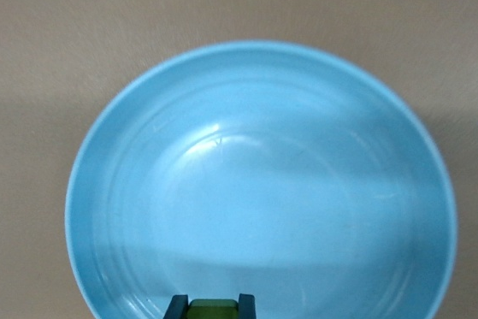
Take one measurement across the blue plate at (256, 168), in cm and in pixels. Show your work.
Actual span ~ 19.0 cm
Edges: (70, 178), (455, 221)
Apparent span = sqrt((455 - 70)**2 + (221 - 178)**2) = 387 px
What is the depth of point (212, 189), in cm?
18.8
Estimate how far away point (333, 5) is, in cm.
16.2
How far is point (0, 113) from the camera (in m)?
0.195
